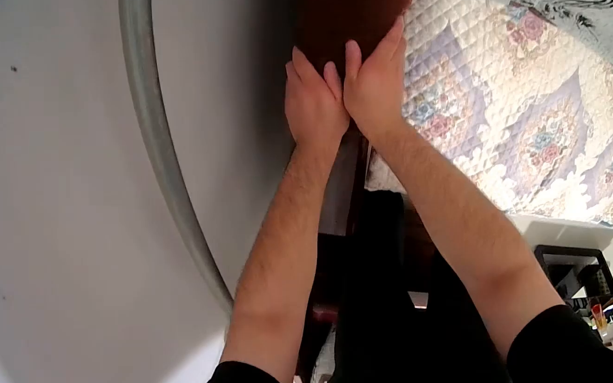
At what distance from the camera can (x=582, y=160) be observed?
43.1 cm

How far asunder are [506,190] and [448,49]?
37.2 centimetres

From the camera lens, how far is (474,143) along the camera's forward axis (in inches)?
20.28

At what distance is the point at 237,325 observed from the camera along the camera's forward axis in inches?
11.93

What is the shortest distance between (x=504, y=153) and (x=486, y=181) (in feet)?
0.281

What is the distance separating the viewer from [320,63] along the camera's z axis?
13.94 inches

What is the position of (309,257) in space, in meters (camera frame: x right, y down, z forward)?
(0.003, 0.081, 0.356)

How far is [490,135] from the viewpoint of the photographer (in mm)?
489

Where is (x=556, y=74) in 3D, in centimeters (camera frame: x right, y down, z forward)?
(45.3, -23.7, 35.8)

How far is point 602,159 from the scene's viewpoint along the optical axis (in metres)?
0.409

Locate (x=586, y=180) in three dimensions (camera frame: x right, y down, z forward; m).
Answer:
(0.681, -0.041, 0.459)

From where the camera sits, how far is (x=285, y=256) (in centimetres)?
33.3

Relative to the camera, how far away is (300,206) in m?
0.355

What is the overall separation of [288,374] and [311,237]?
172mm

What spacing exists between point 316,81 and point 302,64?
0.105 ft

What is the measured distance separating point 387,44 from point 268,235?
10.91 inches

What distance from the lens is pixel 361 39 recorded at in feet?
1.071

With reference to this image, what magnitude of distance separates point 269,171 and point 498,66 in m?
0.476
